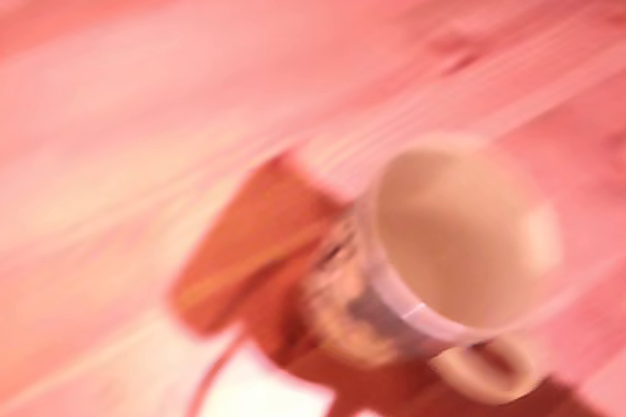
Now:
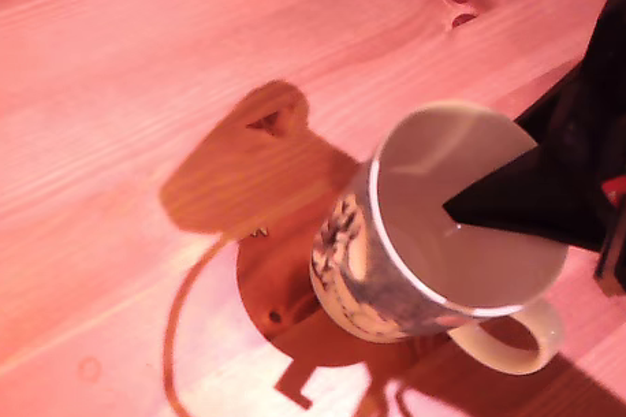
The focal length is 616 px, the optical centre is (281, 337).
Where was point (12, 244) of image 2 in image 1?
[37, 276]
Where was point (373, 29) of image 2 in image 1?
[374, 74]
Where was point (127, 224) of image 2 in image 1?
[144, 258]
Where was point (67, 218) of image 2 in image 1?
[88, 251]
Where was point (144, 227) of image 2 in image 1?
[159, 260]
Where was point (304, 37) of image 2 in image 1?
[309, 82]
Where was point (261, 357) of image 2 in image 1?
[269, 383]
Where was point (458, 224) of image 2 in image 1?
moved
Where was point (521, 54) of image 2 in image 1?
[513, 96]
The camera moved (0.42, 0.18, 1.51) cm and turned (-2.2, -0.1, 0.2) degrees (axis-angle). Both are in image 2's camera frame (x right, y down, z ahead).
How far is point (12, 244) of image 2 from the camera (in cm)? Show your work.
Match in image 1: (37, 276)
Lens distortion: small
With the camera's turn undone = (37, 276) rotated by (2.2, 0.1, -0.2) degrees = (37, 253)
Disparity in x = 37 − 12 = 25 px
Pixels from centre = 37 − 281 = -244 px
Depth = (focal length × move right − pixels from centre × move ahead) / disparity = (616 × 0.42 − (-244) × 1.51) / 25 = (258.72 − (-368.44)) / 25 = 627.16 / 25 = 25.1 cm
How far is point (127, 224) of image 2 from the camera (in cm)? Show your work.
Match in image 1: (144, 258)
Lens distortion: small
With the camera's turn undone = (144, 258) rotated by (2.2, 0.1, -0.2) degrees = (144, 234)
Disparity in x = 144 − 127 = 17 px
Pixels from centre = 144 − 281 = -137 px
Depth = (focal length × move right − pixels from centre × move ahead) / disparity = (616 × 0.42 − (-137) × 1.51) / 17 = (258.72 − (-206.87)) / 17 = 465.59 / 17 = 27.4 cm
